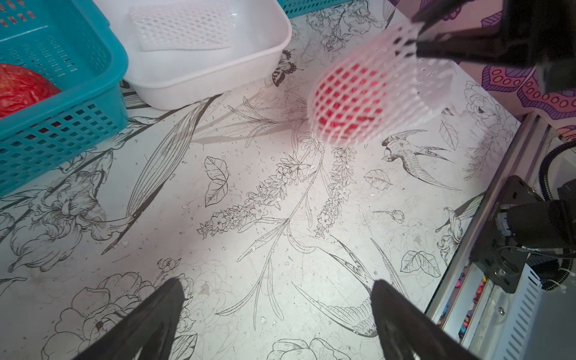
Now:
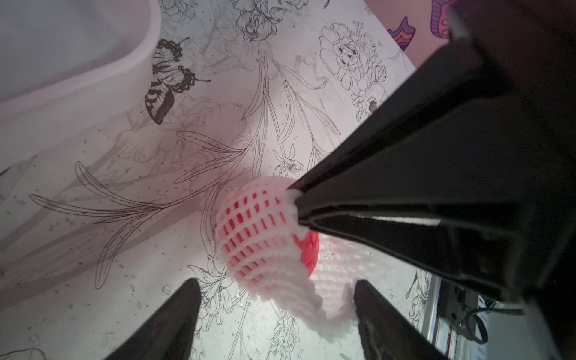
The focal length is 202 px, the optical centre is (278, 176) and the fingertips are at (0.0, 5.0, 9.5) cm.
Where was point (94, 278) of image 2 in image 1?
[245, 143]
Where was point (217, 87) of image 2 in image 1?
[307, 73]
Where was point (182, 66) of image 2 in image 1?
[290, 62]
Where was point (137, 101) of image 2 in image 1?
[269, 74]
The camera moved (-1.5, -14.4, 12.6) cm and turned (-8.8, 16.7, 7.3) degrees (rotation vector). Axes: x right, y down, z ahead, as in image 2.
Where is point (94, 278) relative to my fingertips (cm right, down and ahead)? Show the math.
In image 1: (245, 143)
Lens distortion: small
Without the rotation = (245, 143) rotated by (8.8, -16.7, -7.3) degrees = (170, 114)
Disparity in y = 114 − 278 = -164 px
Pixels from centre = 114 − 176 = -62 px
Depth = (focal length × move down − pixels from centre × move ahead) ÷ disparity = (202 × (-14.4) − (-62) × 12.6) ÷ (-164) = (-2908.8 − (-781.2)) ÷ (-164) = -2127.6 ÷ (-164) = 13.0 cm
Right of the camera ≈ -11.9 cm
Down from the camera ≈ 6.2 cm
From the fingertips = (right, down, depth) − fingertips = (-11.9, 6.2, 13.0) − (0.0, 5.0, 9.5) = (-11.9, 1.2, 3.5) cm
Between the fingers? no
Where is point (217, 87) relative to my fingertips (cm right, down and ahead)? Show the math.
In image 1: (307, 73)
Lens distortion: small, but non-square pixels can throw off triangulation
Depth by eye ≈ 20.5 cm
Right of the camera ≈ -6.1 cm
Down from the camera ≈ -8.5 cm
From the fingertips = (right, down, depth) − fingertips = (-6.1, -8.5, 20.5) − (0.0, 5.0, 9.5) = (-6.1, -13.5, 11.0) cm
Between the fingers? no
